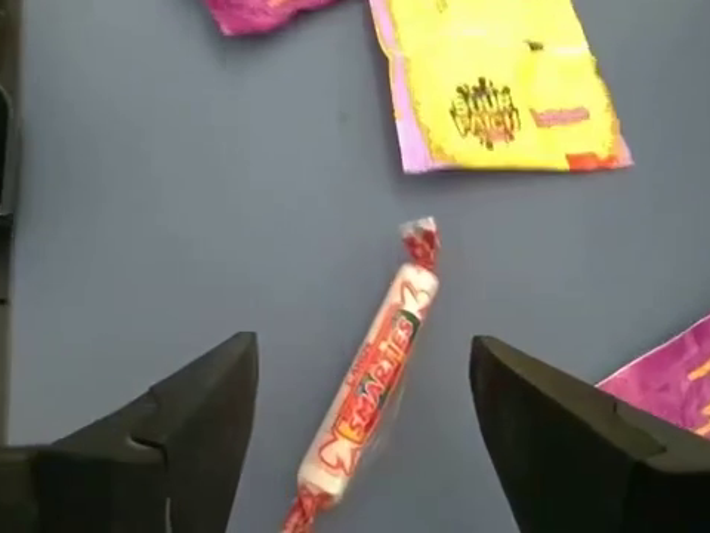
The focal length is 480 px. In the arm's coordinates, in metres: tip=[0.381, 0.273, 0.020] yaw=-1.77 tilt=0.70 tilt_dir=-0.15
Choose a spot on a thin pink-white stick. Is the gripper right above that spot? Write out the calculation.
Thin pink-white stick: pixel (376, 379)
Spot straight below the gripper: (367, 359)
Gap right in the picture ≈ 0.003 m
Gap up in the picture ≈ -0.005 m
Picture right, in the arm's axes = (cos(yaw), sin(yaw)) = (cos(-1.77), sin(-1.77)) = (-0.198, -0.980)
Picture up, in the arm's axes = (-sin(yaw), cos(yaw)) = (0.980, -0.198)
Move = gap right × picture right + gap up × picture up = 0.003 × (-0.198, -0.980) + (-0.005) × (0.980, -0.198) = (-0.005, -0.002) m
Goal = tip + move = (0.381, 0.273) + (-0.005, -0.002) = (0.376, 0.271) m
Distance to move = √((-0.005)² + (-0.002)²) = 0.005 m
Lined up (within 0.02 m)? 0.005 < 0.02, so yes
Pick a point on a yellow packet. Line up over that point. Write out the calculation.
Yellow packet: pixel (494, 82)
Spot straight below the gripper: (367, 359)
Gap right in the picture ≈ 0.045 m
Gap up in the picture ≈ 0.092 m
Picture right, in the arm's axes = (cos(yaw), sin(yaw)) = (cos(-1.77), sin(-1.77)) = (-0.198, -0.980)
Picture up, in the arm's axes = (-sin(yaw), cos(yaw)) = (0.980, -0.198)
Move = gap right × picture right + gap up × picture up = 0.045 × (-0.198, -0.980) + 0.092 × (0.980, -0.198) = (0.081, -0.062) m
Goal = tip + move = (0.381, 0.273) + (0.081, -0.062) = (0.462, 0.211) m
Distance to move = √(0.081² + (-0.062)²) = 0.102 m
Already lined up (within 0.02 m)? 0.102 ≥ 0.02, so no
